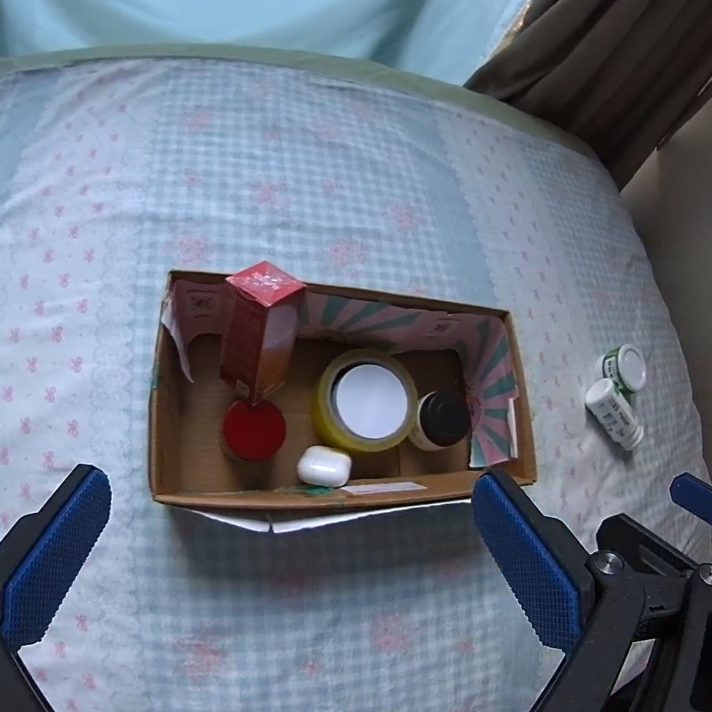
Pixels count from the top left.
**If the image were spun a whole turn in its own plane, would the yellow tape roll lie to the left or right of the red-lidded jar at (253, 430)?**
right

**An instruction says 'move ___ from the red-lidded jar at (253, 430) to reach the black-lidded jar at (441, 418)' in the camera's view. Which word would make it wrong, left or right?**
left

